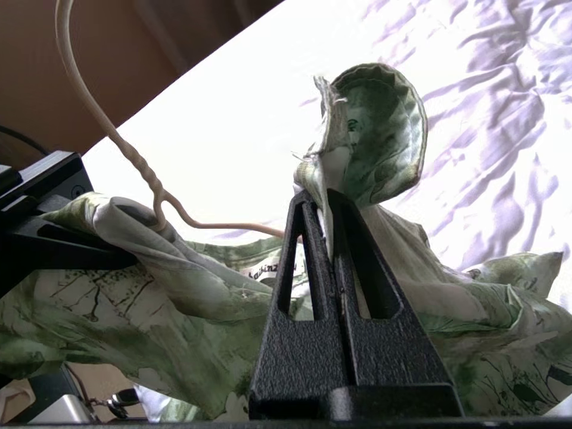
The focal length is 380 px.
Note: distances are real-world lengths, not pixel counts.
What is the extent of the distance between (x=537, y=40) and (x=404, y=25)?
0.212 metres

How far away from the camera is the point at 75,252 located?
214mm

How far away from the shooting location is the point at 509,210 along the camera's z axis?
0.484 m

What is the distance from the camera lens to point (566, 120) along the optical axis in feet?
1.690

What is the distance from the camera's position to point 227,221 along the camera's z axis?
0.580 metres

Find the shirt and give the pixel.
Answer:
(373, 126)

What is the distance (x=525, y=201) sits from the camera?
0.482 metres

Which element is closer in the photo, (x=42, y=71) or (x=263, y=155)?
(x=263, y=155)

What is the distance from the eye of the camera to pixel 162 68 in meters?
1.564

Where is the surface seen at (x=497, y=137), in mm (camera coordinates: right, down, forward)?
(296, -107, 530)

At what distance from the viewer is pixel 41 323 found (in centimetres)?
23.9

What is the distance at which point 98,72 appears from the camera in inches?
55.59

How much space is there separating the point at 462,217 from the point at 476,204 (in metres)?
0.027

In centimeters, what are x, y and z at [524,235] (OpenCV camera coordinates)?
(29.3, 2.6, 46.6)

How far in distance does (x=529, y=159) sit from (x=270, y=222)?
0.363 metres

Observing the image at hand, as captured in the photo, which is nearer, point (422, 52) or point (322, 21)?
point (422, 52)

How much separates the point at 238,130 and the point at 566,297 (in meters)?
0.517

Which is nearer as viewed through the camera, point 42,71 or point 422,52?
point 422,52
